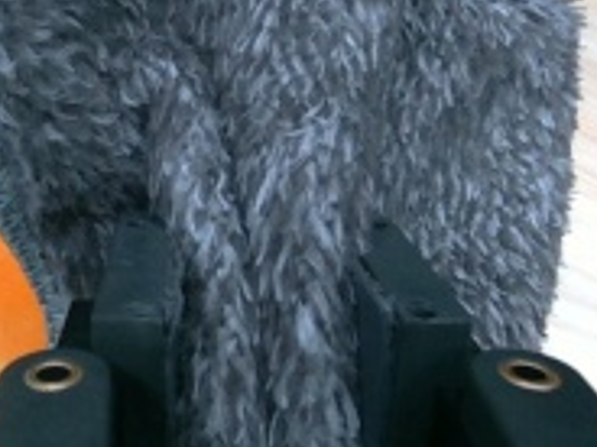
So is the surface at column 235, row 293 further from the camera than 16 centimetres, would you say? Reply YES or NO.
NO
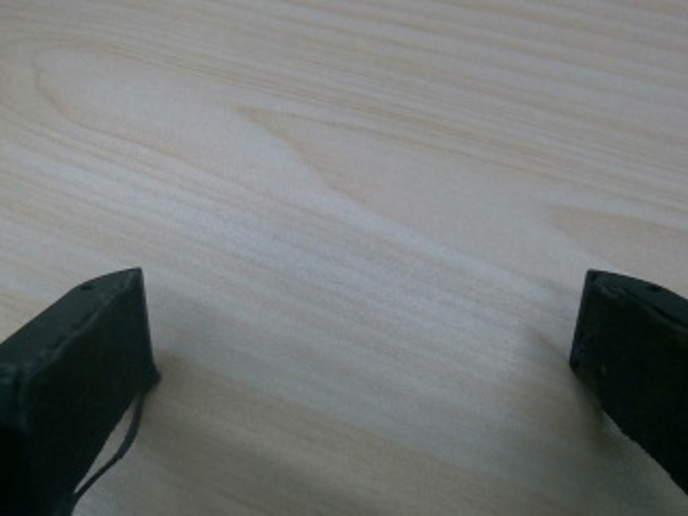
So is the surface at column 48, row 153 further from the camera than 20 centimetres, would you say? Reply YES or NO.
NO
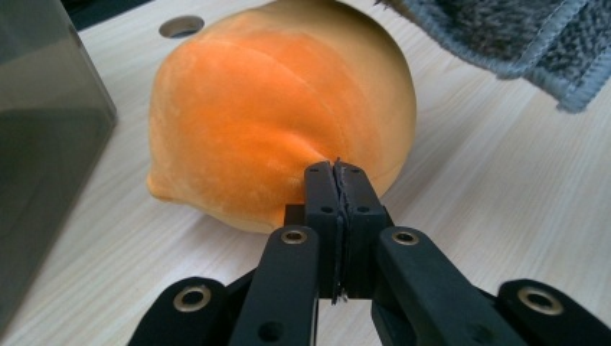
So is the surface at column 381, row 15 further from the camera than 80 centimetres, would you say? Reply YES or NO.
NO
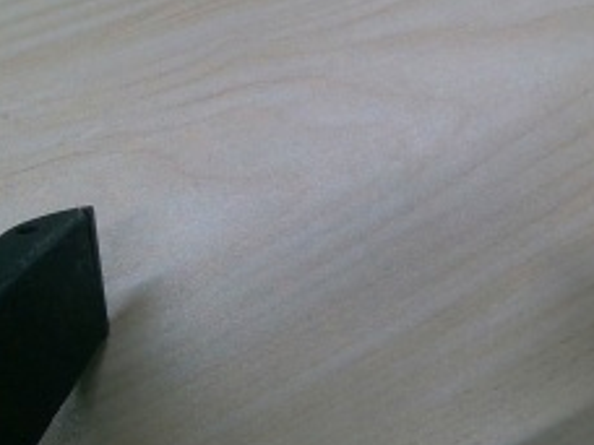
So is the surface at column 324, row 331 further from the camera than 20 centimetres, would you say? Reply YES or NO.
NO
